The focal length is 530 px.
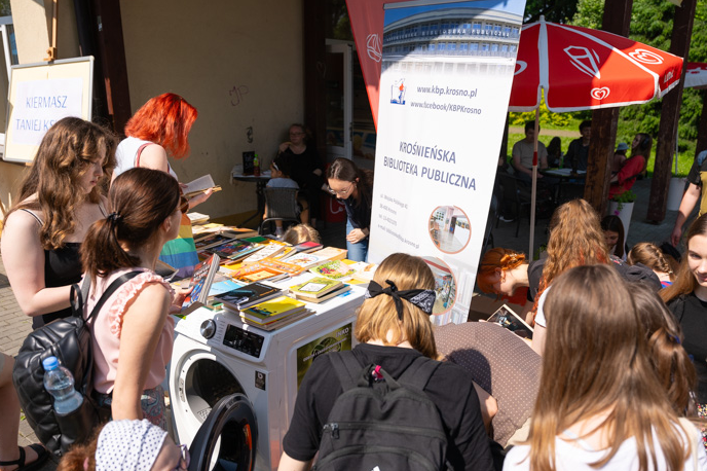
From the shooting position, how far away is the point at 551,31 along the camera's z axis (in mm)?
4010

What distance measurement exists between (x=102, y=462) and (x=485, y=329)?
4.74 ft

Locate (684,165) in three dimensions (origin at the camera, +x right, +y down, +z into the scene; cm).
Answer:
(996, -212, 1537)

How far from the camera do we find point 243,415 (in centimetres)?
224

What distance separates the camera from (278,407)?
7.84 feet

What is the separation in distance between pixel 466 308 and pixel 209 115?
5.07 meters

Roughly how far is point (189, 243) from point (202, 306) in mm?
679

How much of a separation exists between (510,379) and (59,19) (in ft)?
18.2

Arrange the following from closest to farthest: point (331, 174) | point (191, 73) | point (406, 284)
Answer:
1. point (406, 284)
2. point (331, 174)
3. point (191, 73)

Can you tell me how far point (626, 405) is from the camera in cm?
117

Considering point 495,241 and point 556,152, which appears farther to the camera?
point 556,152

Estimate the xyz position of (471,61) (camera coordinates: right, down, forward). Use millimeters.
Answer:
(647, -953, 2898)

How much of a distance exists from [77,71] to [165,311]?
374cm

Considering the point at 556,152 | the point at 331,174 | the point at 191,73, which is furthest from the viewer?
the point at 556,152

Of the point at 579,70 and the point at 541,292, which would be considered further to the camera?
the point at 579,70

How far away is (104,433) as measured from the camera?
4.74 feet

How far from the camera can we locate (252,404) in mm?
2400

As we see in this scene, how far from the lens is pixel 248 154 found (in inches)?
290

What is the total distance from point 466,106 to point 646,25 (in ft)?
54.1

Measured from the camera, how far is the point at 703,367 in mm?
1946

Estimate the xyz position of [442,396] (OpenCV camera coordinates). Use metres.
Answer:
(0.25, 0.46, 1.49)

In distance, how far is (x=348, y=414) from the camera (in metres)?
1.45

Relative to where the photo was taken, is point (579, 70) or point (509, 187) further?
point (509, 187)
